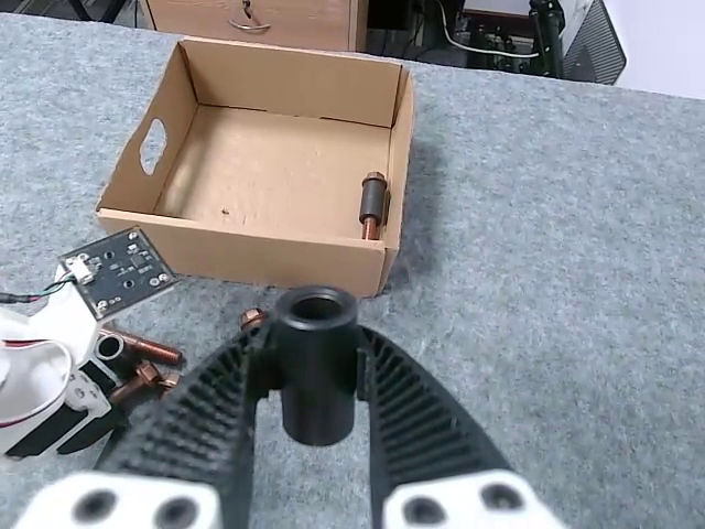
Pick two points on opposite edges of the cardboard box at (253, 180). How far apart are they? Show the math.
True size: about 18.6 cm
Opposite edges: (241, 281), (269, 46)
Apparent size = sqrt((269 - 241)^2 + (281 - 46)^2) = 237 px
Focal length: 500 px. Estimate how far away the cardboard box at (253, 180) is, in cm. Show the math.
Depth = focal length * true size / apparent size = 500 * 18.6 / 237 = 39.2 cm
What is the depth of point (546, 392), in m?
0.32
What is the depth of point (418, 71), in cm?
48.0
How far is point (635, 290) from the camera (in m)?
0.36
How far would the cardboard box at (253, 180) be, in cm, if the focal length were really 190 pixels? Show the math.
Depth = focal length * true size / apparent size = 190 * 18.6 / 237 = 14.9 cm
